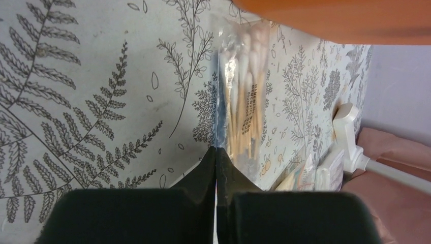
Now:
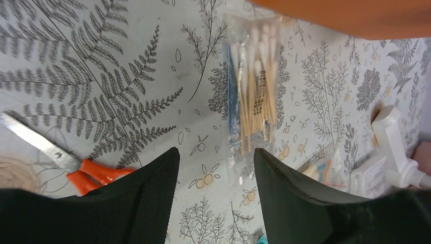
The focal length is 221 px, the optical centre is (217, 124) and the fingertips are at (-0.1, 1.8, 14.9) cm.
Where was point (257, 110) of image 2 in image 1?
[246, 129]
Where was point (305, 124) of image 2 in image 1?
[284, 133]
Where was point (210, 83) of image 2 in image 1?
[194, 109]
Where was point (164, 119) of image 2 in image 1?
[142, 165]
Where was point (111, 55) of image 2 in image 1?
[55, 92]
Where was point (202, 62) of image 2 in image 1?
[184, 85]
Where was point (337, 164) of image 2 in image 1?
[309, 165]
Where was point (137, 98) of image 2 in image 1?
[103, 147]
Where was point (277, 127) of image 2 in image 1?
[261, 143]
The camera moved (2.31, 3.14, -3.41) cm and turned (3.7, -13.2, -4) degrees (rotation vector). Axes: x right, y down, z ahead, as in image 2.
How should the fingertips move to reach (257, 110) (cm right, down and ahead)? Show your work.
Match in image 1: (246, 129)
Lens distortion: small
With the camera's turn undone = (246, 129) rotated by (-3.7, 13.2, 4) degrees = (300, 148)
Disparity in x = 300 − 257 = 43 px
Pixels from centre = 300 − 217 = 83 px
Depth = (focal length × move right − pixels from centre × move ahead) ÷ disparity = (221 × 2.31 − 83 × (-3.41)) ÷ 43 = (510.51 − (-283.03)) ÷ 43 = 793.54 ÷ 43 = 18.5 cm
Right of the camera = (x − centre x) × depth ÷ focal length = (257 − 217) × 18.5 ÷ 221 = 3.3 cm
Down from the camera = (y − centre y) × depth ÷ focal length = (110 − 124) × 18.5 ÷ 221 = -1.2 cm
From the fingertips = (right, down, depth) − fingertips = (3.3, -1.2, 18.5) − (-0.1, 1.8, 14.9) = (3.4, -3.0, 3.6) cm
Between the fingers? no
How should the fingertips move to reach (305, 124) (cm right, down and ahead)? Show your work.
Match in image 1: (284, 133)
Lens distortion: small
With the camera's turn undone = (284, 133) rotated by (-3.7, 13.2, 4) degrees = (344, 156)
Disparity in x = 344 − 305 = 39 px
Pixels from centre = 344 − 217 = 127 px
Depth = (focal length × move right − pixels from centre × move ahead) ÷ disparity = (221 × 2.31 − 127 × (-3.41)) ÷ 39 = (510.51 − (-433.07)) ÷ 39 = 943.58 ÷ 39 = 24.2 cm
Right of the camera = (x − centre x) × depth ÷ focal length = (305 − 217) × 24.2 ÷ 221 = 9.6 cm
Down from the camera = (y − centre y) × depth ÷ focal length = (124 − 124) × 24.2 ÷ 221 = 0.0 cm
From the fingertips = (right, down, depth) − fingertips = (9.6, 0.0, 24.2) − (-0.1, 1.8, 14.9) = (9.7, -1.8, 9.3) cm
Between the fingers? no
